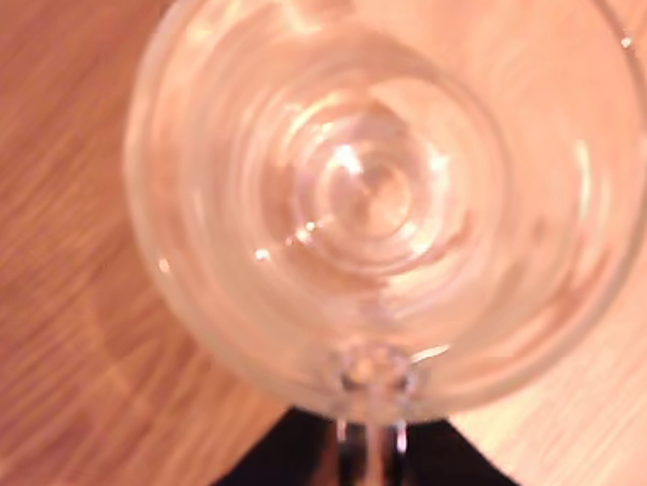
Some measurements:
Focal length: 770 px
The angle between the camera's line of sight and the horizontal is 87 degrees.
